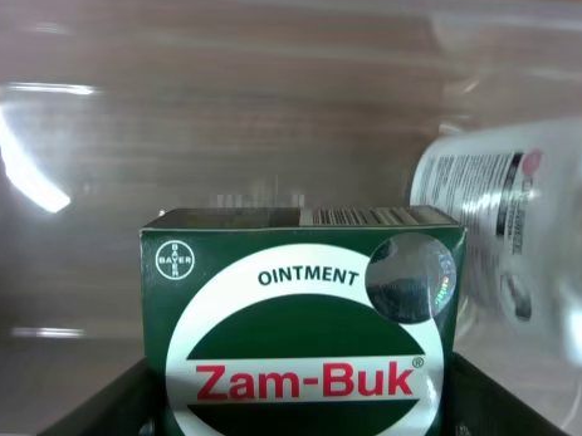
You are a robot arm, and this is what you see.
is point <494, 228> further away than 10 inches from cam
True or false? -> False
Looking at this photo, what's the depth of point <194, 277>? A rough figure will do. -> 8 centimeters
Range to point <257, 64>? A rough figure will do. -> 18 centimeters
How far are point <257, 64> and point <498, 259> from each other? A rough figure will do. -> 13 centimeters
